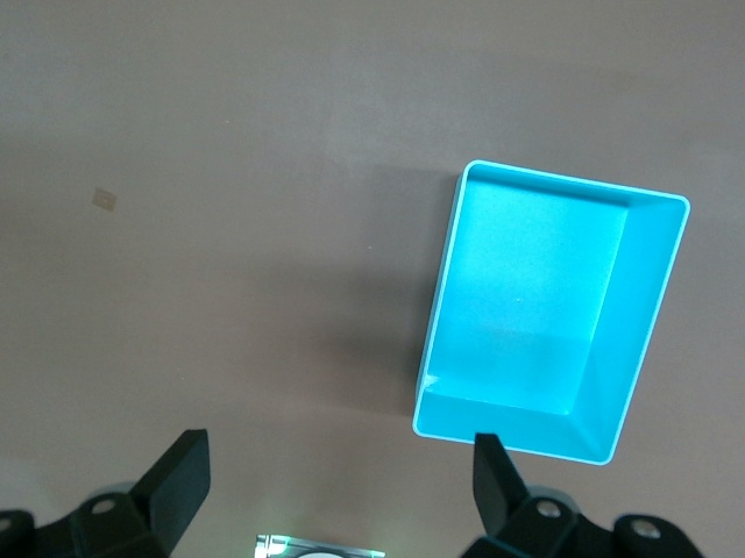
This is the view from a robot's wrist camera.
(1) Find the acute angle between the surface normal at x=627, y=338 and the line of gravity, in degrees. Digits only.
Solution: 88
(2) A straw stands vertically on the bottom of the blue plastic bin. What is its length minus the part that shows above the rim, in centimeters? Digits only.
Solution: 10
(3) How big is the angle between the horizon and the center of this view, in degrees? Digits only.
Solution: 78
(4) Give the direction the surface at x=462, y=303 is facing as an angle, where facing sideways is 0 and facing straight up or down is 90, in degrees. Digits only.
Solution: 90
